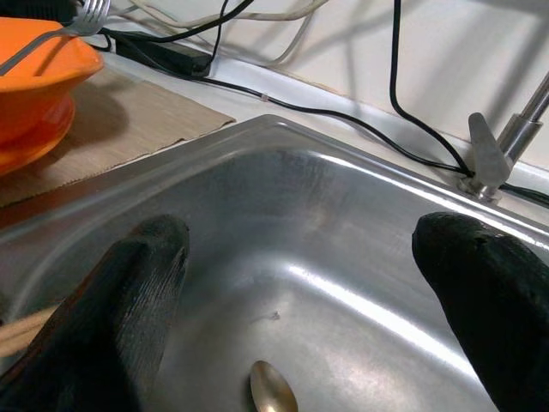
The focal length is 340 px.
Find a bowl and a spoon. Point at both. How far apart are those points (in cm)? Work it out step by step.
Bowl: pixel (37, 85), depth ≈ 18.4 cm
Spoon: pixel (271, 390), depth ≈ 32.5 cm
Difference in the image plane ≈ 27.2 cm
Depth difference = 32.5 - 18.4 = 14.1 cm
Straight-line distance = √(difference in the image plane² + depth difference²) = √(27.2² + 14.1²) = 30.6 cm
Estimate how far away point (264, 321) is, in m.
0.402
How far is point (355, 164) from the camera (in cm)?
39.1
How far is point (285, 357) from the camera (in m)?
0.372
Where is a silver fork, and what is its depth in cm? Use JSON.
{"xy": [90, 19], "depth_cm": 29.0}
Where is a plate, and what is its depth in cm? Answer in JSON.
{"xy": [20, 152], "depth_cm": 22.4}
